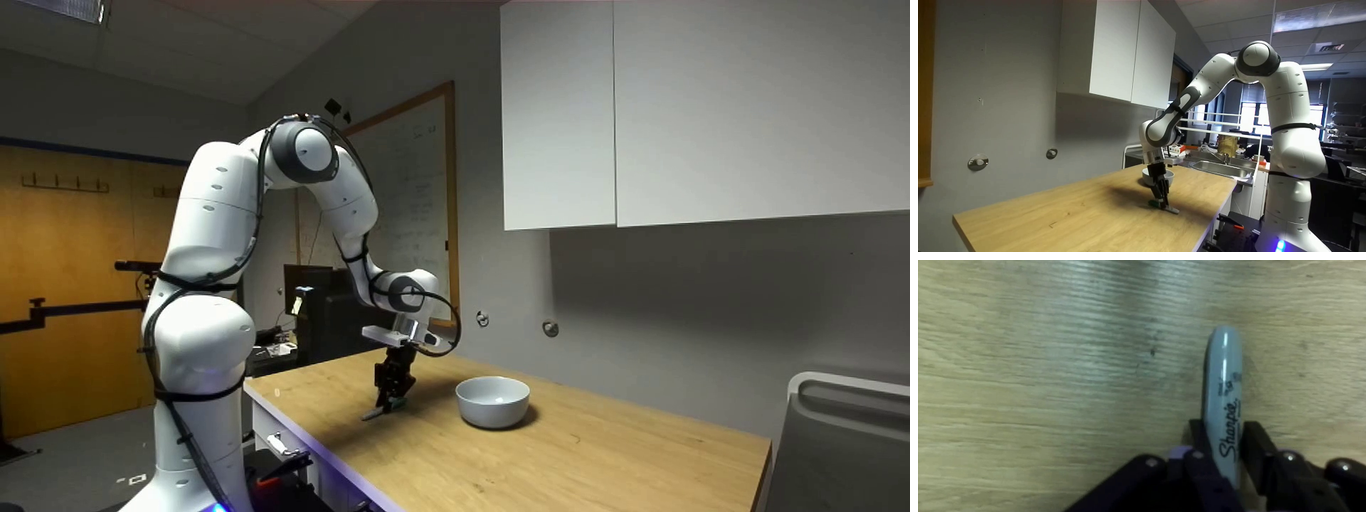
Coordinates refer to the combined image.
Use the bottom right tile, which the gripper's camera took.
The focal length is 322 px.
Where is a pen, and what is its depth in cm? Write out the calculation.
Location: (1223, 381)
Opposite edges: (1202, 407), (1241, 407)
Size in the image = 1241 − 1202 = 39 px
Actual size ≈ 2.0 cm
Distance from the camera = focal length × actual size / size in the image = 322 × 2.0 / 39 = 16.5 cm
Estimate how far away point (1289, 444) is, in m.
0.193
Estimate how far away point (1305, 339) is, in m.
0.197
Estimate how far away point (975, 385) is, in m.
0.182
